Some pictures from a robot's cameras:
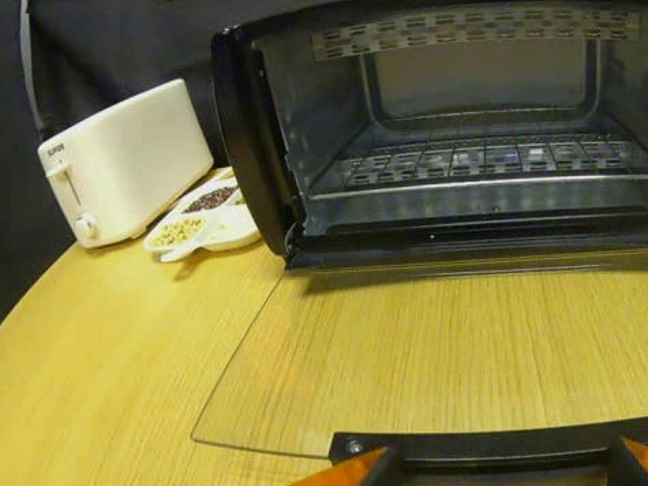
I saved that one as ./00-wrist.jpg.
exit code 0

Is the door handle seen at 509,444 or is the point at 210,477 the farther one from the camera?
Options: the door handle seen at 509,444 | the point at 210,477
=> the point at 210,477
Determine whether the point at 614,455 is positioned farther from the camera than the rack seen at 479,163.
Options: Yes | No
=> No
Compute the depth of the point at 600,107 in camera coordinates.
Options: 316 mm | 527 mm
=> 316 mm
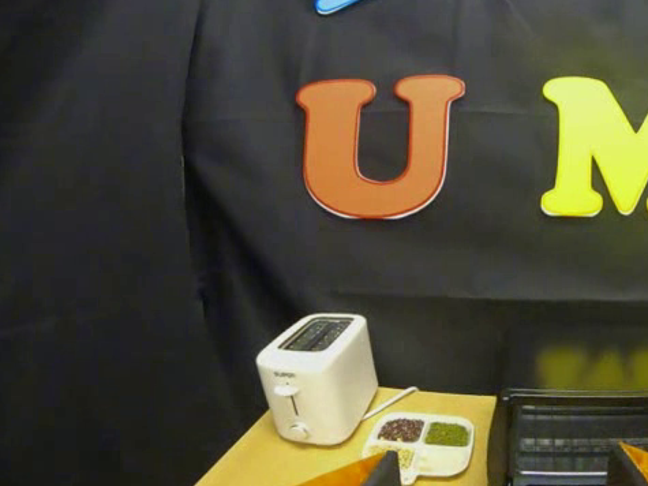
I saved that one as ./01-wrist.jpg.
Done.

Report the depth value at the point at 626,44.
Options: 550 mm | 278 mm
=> 550 mm
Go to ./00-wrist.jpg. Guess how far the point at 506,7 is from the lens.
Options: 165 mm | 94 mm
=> 165 mm
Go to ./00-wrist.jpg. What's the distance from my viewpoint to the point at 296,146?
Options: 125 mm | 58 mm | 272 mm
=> 272 mm
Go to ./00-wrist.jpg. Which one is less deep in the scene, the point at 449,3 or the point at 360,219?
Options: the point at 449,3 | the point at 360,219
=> the point at 449,3
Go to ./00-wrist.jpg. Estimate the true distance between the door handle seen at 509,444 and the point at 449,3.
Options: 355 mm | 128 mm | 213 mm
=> 213 mm
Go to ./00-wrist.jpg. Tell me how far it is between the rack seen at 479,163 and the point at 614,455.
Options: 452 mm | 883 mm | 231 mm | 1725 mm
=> 231 mm
